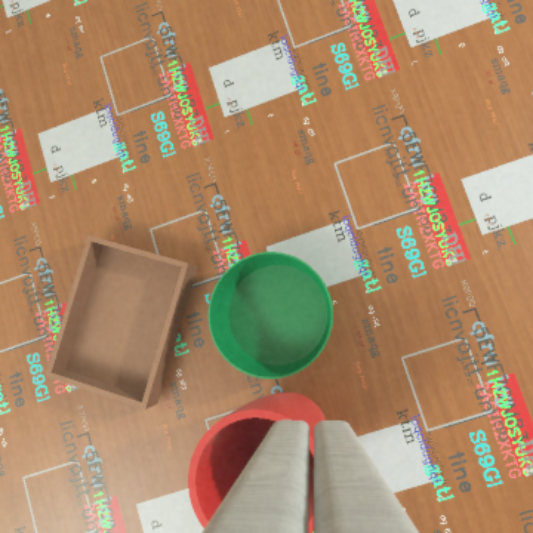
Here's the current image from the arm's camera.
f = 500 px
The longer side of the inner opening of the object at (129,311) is 11.5cm.
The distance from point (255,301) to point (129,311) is 11.2cm.
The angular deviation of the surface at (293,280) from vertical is 90°.
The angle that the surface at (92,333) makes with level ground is 0°.
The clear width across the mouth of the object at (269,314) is 9.5cm.
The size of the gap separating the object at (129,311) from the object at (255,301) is 3.1cm.
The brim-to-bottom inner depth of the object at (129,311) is 2.0cm.
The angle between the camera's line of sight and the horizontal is 78°.
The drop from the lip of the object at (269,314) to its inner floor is 3.6cm.
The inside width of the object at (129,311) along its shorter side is 8.4cm.
